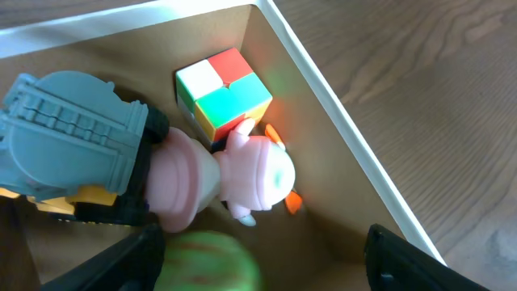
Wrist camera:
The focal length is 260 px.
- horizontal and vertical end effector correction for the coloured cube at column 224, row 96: left: 0.023 meters, up: 0.025 meters
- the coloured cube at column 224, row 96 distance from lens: 0.176 meters
